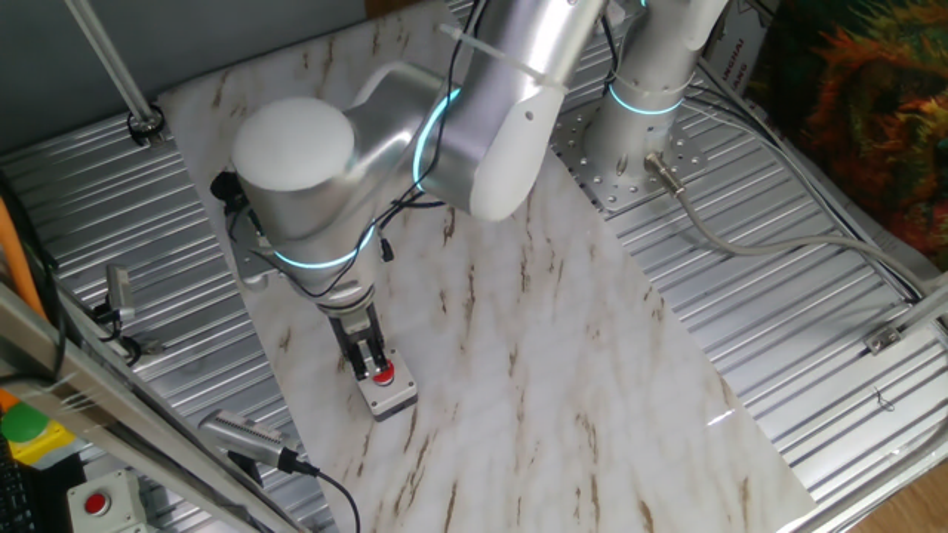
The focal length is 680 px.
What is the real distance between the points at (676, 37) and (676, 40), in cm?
0.6
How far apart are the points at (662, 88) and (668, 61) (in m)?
0.05
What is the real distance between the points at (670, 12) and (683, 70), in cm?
12.1
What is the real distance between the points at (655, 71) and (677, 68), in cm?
3.2
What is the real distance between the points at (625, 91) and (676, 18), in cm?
16.6
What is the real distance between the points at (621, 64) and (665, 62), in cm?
7.6
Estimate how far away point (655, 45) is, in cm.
98.2
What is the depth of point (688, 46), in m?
0.97
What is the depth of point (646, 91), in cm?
105.2
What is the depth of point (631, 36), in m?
1.01
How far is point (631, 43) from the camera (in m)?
1.01
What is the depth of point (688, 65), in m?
1.02
